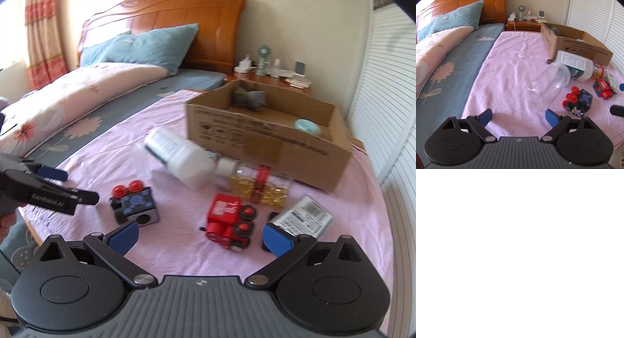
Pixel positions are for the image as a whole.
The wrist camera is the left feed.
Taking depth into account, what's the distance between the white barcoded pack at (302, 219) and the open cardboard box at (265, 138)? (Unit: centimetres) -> My estimate is 11.7cm.
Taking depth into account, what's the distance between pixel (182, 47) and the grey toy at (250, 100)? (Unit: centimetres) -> My estimate is 87.0cm.
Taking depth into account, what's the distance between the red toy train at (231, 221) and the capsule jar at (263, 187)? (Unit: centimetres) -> My estimate is 5.7cm.
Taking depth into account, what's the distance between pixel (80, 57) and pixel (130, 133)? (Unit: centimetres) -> My estimate is 207.1cm.
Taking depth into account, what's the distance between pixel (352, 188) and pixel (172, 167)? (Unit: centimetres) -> My estimate is 29.5cm.
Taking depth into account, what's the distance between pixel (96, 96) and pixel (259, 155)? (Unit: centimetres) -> My estimate is 67.3cm.
